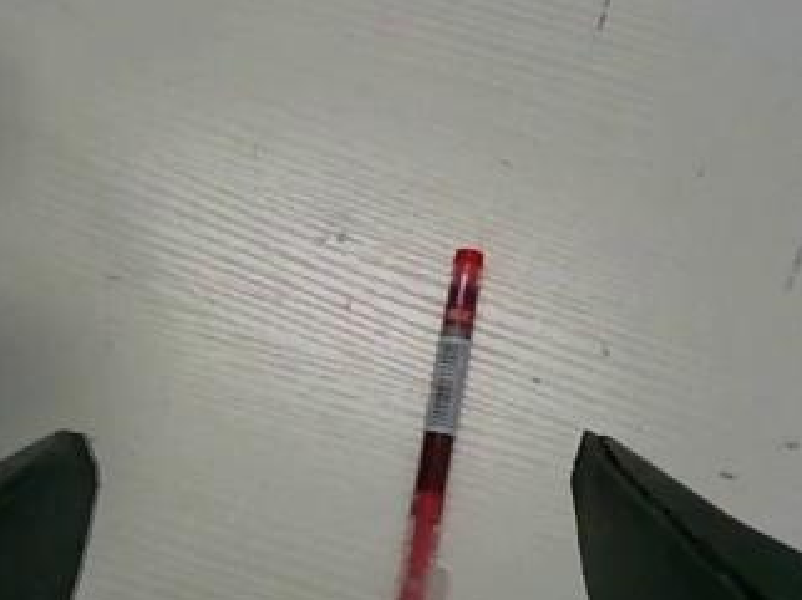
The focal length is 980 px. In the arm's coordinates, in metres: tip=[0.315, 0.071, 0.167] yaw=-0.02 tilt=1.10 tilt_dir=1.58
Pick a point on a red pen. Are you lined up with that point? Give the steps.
Red pen: pixel (419, 591)
Where the gripper would land if it went straight down: (385, 508)
Error right in the picture ~ 0.010 m
Error up in the picture ~ -0.025 m
Picture right, in the arm's axes = (cos(yaw), sin(yaw)) = (cos(-0.02), sin(-0.02)) = (1.000, -0.020)
Picture up, in the arm's axes = (-sin(yaw), cos(yaw)) = (0.020, 1.000)
Move = error right * picture right + error up * picture up = 0.010 * (1.000, -0.020) + (-0.025) * (0.020, 1.000) = (0.009, -0.025) m
Goal = tip + move = (0.315, 0.071) + (0.009, -0.025) = (0.324, 0.046) m
Distance to move = sqrt(0.009**2 + (-0.025)**2) = 0.027 m
Lined up (within 0.02 m)? 0.027 >= 0.02, so no
